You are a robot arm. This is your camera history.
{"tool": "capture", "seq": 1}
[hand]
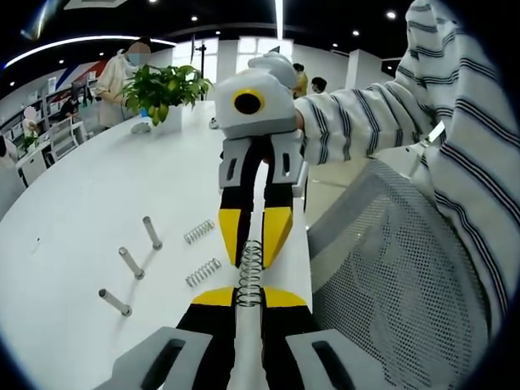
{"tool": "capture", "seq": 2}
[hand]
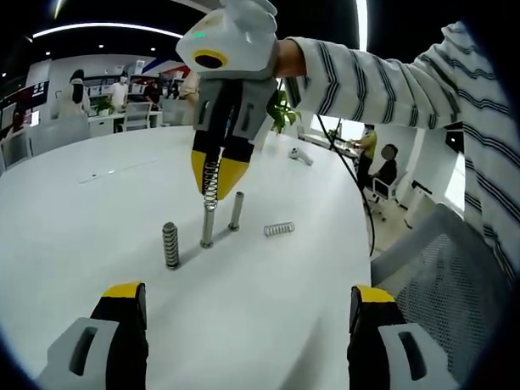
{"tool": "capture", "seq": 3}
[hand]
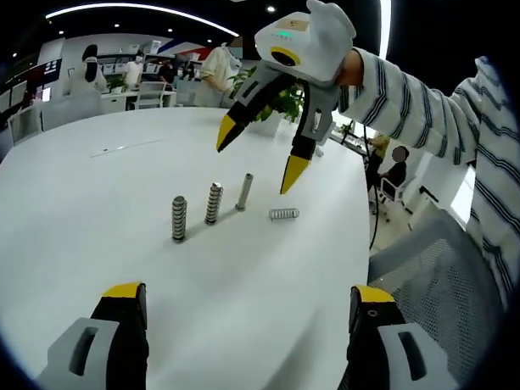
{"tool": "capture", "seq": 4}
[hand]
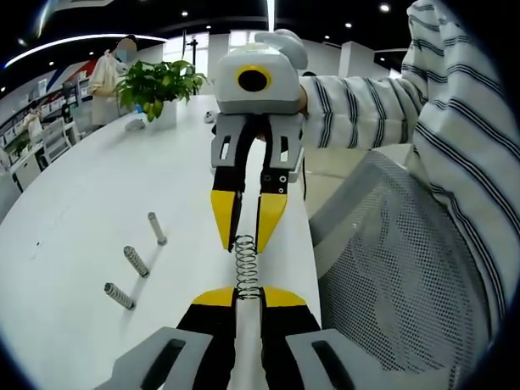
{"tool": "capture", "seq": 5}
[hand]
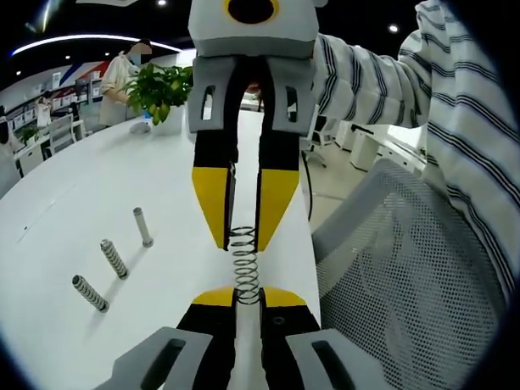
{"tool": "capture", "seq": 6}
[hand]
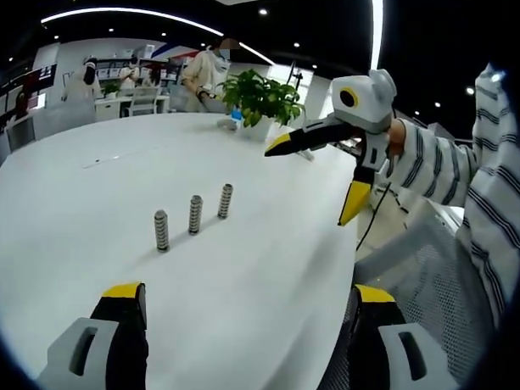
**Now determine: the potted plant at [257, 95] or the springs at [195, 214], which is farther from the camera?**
The potted plant.

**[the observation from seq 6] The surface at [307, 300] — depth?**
19.0 cm.

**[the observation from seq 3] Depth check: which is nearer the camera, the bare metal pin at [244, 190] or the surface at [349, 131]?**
The bare metal pin at [244, 190].

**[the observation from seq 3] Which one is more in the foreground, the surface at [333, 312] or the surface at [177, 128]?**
The surface at [333, 312].

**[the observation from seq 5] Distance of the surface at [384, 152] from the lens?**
207.3 cm.

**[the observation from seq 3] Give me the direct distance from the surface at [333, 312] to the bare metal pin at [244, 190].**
20.4 cm.

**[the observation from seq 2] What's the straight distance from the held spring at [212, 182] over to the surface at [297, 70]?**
15.7 cm.

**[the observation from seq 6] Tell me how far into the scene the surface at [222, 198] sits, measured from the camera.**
26.3 cm.

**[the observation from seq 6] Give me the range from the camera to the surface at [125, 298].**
5.8 cm.

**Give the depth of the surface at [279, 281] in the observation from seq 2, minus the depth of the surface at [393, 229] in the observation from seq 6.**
-220.6 cm.

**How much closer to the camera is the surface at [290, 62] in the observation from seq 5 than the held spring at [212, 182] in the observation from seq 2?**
8.7 cm.

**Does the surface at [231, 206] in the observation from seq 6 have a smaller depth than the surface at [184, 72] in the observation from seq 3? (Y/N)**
Y.

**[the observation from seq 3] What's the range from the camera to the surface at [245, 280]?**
17.5 cm.

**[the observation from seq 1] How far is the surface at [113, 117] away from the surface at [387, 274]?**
170.7 cm.

